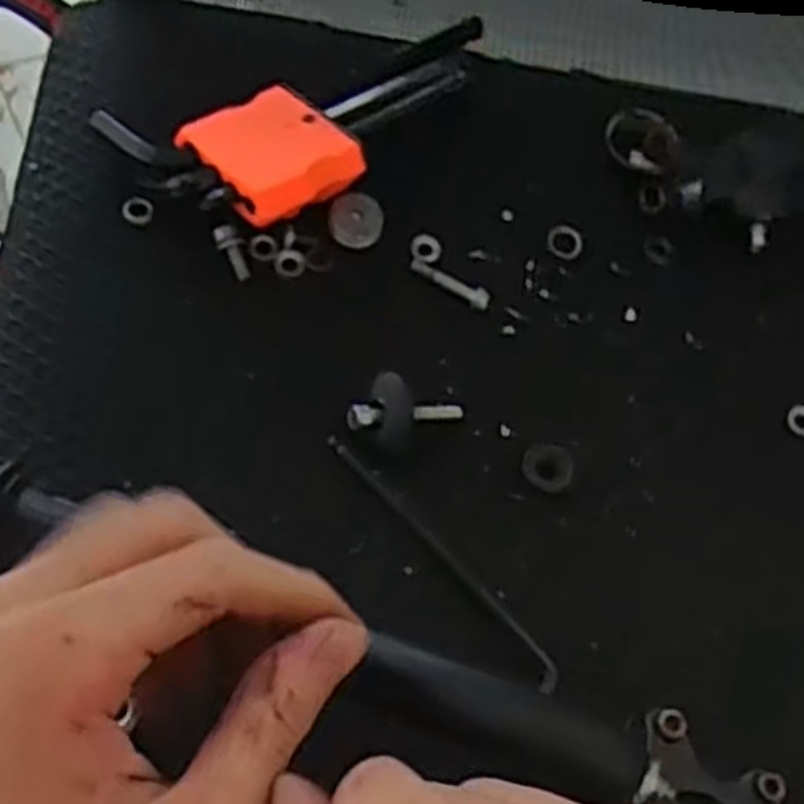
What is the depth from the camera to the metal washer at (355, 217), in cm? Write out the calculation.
Edges: (355, 191), (355, 251)
True size across the view ≈ 2.4 cm
Size in the image = 251 - 191 = 60 px
Focal length ≈ 990 px
Distance from the camera = focal length * true size / size in the image = 990 * 2.4 / 60 = 39.6 cm
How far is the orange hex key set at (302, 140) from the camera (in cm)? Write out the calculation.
Edges: (90, 126), (483, 27)
True size across the view ≈ 16.2 cm
Size in the image = sqrt((483 - 90)^2 + (126 - 27)^2) = 405 px
Distance from the camera = focal length * true size / size in the image = 990 * 16.2 / 405 = 39.6 cm
